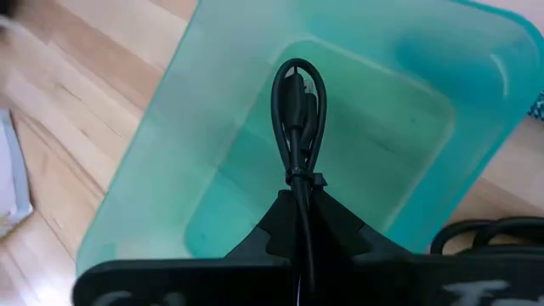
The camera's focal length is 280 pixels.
> Looking at this photo, what's the depth of the translucent teal tray at (255, 170) in cm? Just the number.
17.8
> Looking at this photo, what's the depth of point (519, 114) in cm? Just the number.
12.7
> Looking at this photo, what's the depth of point (144, 246) in cm? Just the number.
21.1
